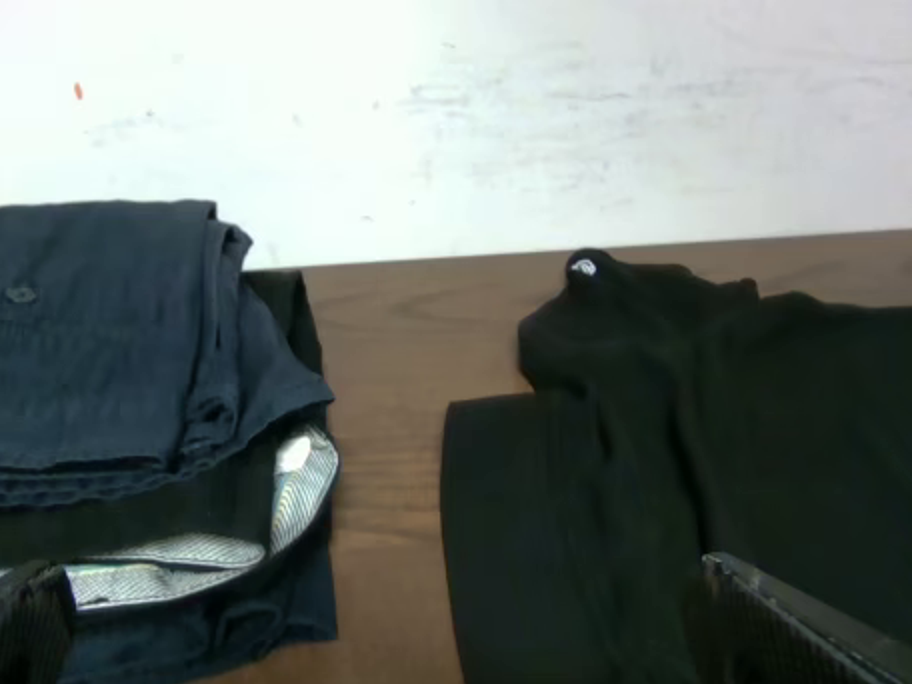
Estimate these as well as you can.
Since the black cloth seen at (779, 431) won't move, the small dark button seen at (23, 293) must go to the right in the image to meet it.
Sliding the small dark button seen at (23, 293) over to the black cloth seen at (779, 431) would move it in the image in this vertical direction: down.
